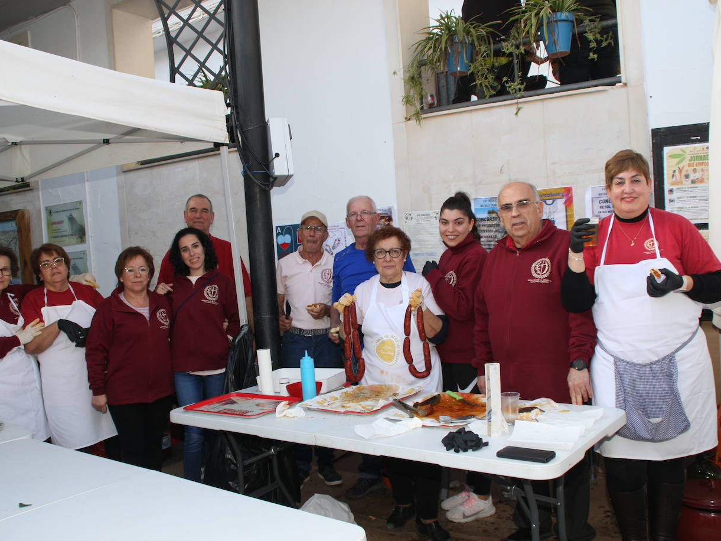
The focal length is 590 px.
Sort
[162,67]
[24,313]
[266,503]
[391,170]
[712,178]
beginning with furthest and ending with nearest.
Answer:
[162,67] → [391,170] → [24,313] → [712,178] → [266,503]

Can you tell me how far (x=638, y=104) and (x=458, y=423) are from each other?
3070 mm

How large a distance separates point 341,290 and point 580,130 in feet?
7.31

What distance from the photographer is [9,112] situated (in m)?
3.57

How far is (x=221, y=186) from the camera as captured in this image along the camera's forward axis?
633 cm

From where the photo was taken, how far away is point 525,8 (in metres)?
4.81

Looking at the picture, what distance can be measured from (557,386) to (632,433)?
0.40 meters

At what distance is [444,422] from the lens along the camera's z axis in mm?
2570

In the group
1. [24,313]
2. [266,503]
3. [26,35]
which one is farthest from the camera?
[26,35]

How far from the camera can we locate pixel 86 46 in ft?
24.7

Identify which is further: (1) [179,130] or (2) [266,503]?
(1) [179,130]

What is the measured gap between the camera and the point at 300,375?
374 cm

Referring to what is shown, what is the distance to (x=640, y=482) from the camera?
114 inches

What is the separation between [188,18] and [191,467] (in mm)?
4257

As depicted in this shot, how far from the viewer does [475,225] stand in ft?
12.8

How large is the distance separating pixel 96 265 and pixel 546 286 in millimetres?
6251

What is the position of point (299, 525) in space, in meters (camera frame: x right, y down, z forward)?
(-0.18, 0.76, 1.77)

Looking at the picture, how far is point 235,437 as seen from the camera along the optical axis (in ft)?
10.7

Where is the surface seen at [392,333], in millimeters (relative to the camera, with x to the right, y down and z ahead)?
(184, 357, 3367)

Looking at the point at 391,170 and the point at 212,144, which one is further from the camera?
the point at 391,170

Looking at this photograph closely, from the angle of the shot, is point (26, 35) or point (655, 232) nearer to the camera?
point (655, 232)

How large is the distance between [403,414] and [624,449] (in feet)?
3.64

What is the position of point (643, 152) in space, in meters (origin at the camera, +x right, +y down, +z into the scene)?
(2.07, -0.86, 4.35)
